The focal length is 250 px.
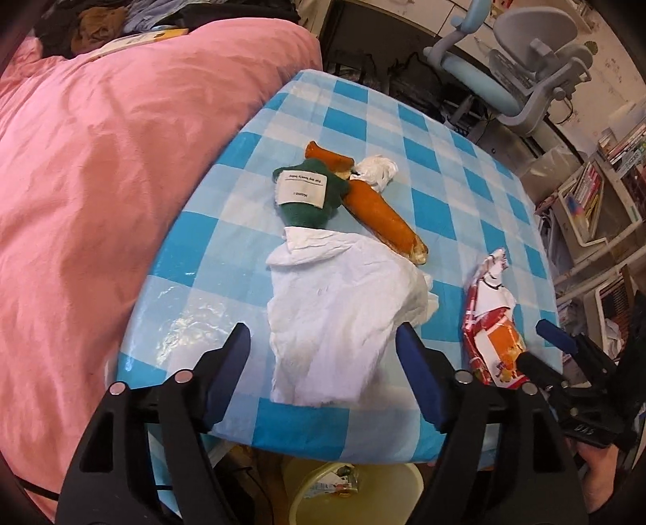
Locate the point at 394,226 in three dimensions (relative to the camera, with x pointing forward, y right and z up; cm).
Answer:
(19.3, 5.8, 2.9)

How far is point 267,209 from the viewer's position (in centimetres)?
18.6

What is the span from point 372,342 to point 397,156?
9.46 inches

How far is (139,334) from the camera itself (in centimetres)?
11.8

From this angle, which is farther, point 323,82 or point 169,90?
point 323,82

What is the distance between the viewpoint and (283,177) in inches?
7.03

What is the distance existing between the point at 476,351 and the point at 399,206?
0.505ft

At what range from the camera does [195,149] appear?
0.594ft

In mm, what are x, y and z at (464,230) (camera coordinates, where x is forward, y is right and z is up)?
(252, 164, 37)

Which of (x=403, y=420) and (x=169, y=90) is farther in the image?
(x=169, y=90)

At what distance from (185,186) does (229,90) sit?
0.149m

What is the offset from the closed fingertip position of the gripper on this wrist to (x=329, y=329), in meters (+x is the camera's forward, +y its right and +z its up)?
(0.001, 0.004, -0.001)

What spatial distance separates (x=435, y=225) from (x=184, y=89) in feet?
0.991

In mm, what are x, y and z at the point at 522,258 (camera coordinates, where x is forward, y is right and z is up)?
(273, 289, 6)

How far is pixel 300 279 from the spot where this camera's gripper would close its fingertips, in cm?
3.6

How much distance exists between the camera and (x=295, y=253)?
15.3 centimetres

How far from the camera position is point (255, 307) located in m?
0.150

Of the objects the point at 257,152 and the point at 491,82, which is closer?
the point at 257,152

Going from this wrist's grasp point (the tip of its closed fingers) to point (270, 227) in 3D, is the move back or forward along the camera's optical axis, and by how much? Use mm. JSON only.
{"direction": "forward", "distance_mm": 50}

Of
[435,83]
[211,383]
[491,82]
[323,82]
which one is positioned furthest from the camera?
[435,83]

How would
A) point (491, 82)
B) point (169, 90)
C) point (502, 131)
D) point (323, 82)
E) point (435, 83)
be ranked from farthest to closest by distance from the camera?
point (435, 83), point (502, 131), point (491, 82), point (323, 82), point (169, 90)

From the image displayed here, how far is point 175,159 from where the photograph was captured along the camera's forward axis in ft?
0.544

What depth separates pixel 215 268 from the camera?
15.4cm

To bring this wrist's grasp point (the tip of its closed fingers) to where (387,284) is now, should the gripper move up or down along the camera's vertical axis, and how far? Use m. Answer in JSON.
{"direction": "up", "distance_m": 0.023}

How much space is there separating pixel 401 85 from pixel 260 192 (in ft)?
4.282

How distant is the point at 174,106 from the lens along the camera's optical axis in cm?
17.2

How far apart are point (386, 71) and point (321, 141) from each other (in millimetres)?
1316
